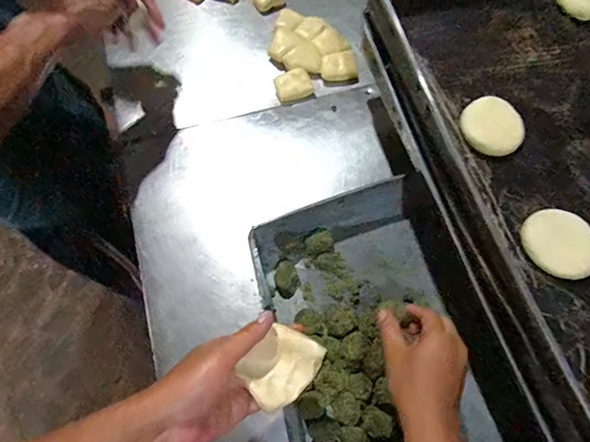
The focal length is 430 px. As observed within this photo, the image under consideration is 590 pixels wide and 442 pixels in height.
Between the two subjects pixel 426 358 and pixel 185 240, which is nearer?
pixel 426 358

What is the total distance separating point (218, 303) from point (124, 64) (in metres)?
0.406

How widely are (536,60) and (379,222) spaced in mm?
281

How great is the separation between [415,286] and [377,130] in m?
0.248

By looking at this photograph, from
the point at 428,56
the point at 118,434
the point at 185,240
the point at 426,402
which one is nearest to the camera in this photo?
the point at 118,434

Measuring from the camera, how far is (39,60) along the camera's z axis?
1.479 ft

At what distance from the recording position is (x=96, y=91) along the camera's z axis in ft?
2.250

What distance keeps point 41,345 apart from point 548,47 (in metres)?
1.549

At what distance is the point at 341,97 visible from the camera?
0.691 metres

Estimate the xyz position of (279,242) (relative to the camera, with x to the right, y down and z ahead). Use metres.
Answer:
(-0.020, 0.028, 0.575)

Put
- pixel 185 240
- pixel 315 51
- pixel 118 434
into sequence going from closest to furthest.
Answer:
1. pixel 118 434
2. pixel 185 240
3. pixel 315 51

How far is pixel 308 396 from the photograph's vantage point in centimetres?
51.7

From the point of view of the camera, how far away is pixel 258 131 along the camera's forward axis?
2.212ft

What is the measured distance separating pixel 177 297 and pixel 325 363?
0.217 metres

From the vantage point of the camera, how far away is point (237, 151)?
0.667 meters

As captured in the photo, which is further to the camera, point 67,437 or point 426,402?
point 426,402

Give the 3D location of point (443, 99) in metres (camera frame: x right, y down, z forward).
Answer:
(0.173, -0.141, 0.504)

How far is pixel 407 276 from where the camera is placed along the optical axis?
0.577 m

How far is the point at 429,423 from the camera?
0.389m

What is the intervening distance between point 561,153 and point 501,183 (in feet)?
0.275

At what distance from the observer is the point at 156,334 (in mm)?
572

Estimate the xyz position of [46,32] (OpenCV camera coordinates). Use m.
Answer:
(-0.264, -0.200, 0.460)

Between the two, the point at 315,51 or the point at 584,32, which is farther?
the point at 315,51
